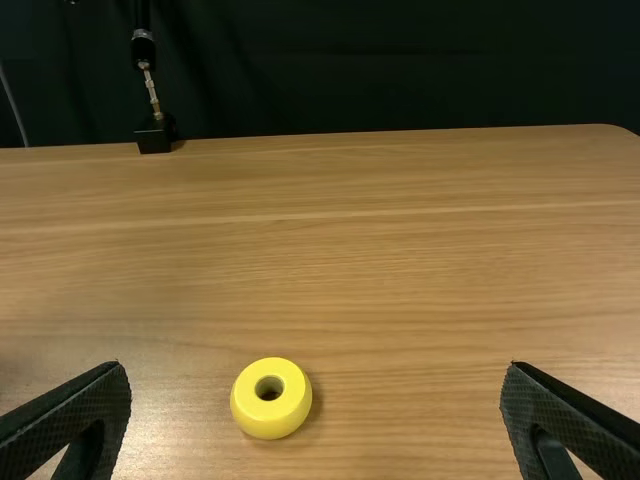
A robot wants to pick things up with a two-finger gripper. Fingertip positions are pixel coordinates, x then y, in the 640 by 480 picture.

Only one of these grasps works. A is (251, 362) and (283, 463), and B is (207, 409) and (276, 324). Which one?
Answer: A

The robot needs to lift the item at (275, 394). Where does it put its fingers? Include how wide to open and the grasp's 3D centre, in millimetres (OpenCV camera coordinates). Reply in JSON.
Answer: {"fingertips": [[216, 419], [328, 391]], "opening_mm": 70, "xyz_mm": [-25, 101, 239]}

